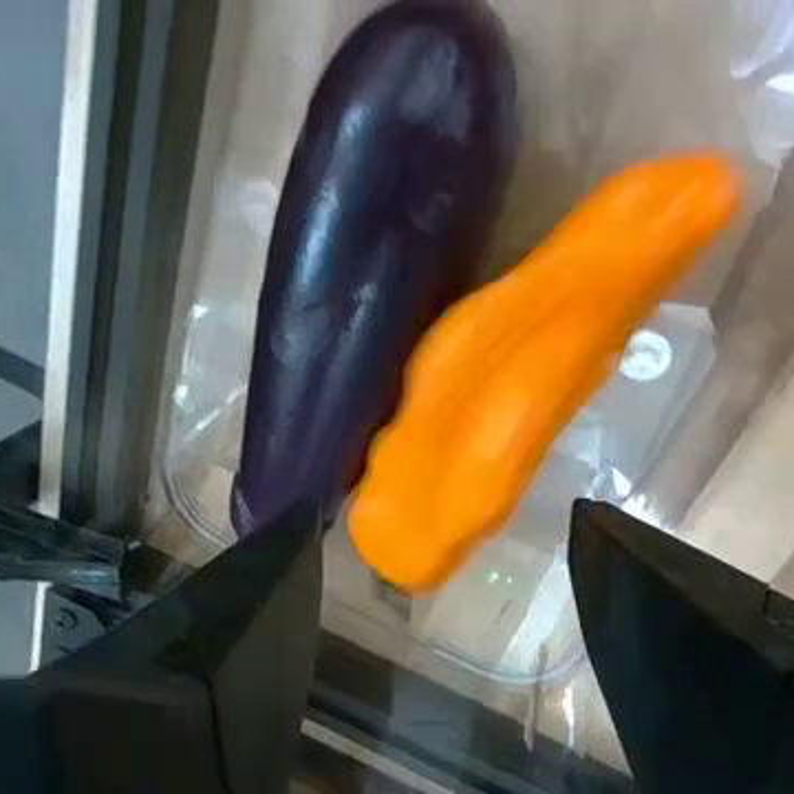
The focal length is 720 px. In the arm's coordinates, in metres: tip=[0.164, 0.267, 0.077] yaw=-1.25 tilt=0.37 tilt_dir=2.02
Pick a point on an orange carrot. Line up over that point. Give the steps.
Orange carrot: pixel (541, 331)
Where the gripper would land: (507, 423)
Error right in the picture ~ 0.005 m
Error up in the picture ~ 0.018 m
Picture right, in the arm's axes = (cos(yaw), sin(yaw)) = (cos(-1.25), sin(-1.25)) = (0.315, -0.949)
Picture up, in the arm's axes = (-sin(yaw), cos(yaw)) = (0.949, 0.315)
Move = error right * picture right + error up * picture up = 0.005 * (0.315, -0.949) + 0.018 * (0.949, 0.315) = (0.019, 0.001) m
Goal = tip + move = (0.164, 0.267) + (0.019, 0.001) = (0.183, 0.268) m
Length of the move = sqrt(0.019**2 + 0.001**2) = 0.019 m
Lined up before the move (within 0.02 m)? 0.019 < 0.02, so yes
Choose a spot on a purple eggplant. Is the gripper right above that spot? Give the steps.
Purple eggplant: pixel (367, 263)
Where the gripper would land: (507, 423)
Error right in the picture ~ -0.030 m
Error up in the picture ~ 0.030 m
Picture right, in the arm's axes = (cos(yaw), sin(yaw)) = (cos(-1.25), sin(-1.25)) = (0.315, -0.949)
Picture up, in the arm's axes = (-sin(yaw), cos(yaw)) = (0.949, 0.315)
Move = error right * picture right + error up * picture up = -0.030 * (0.315, -0.949) + 0.030 * (0.949, 0.315) = (0.019, 0.038) m
Goal = tip + move = (0.164, 0.267) + (0.019, 0.038) = (0.183, 0.305) m
Length of the move = sqrt(0.019**2 + 0.038**2) = 0.042 m
Lined up (within 0.02 m)? 0.042 >= 0.02, so no
